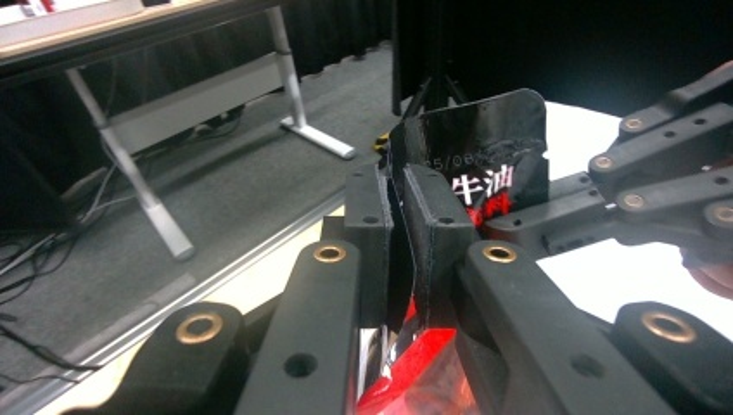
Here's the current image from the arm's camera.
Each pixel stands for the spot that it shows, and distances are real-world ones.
Estimate the distance that separates point (9, 194) and point (438, 206).
Answer:
The actual distance between point (9, 194) and point (438, 206) is close to 1.62 m.
Work out how far point (111, 128) is from the camera's viewpoint.
Answer:
The distance from the camera to point (111, 128) is 1.26 m.
What distance separates point (443, 104) from the camera?
Answer:
Looking through the camera, point (443, 104) is about 1.53 m away.
the depth at point (151, 249)?
Answer:
In this image, the depth of point (151, 249) is roughly 1.35 m.
Let me know the depth of point (618, 192).
Answer:
Seen from the camera, point (618, 192) lies at a depth of 0.14 m.
In this picture, how far from the camera is point (9, 194)?
Answer:
From the lens, point (9, 194) is about 1.21 m away.
Please tell me the depth of point (462, 308) as seen from the camera.
Answer:
The depth at point (462, 308) is 0.08 m.
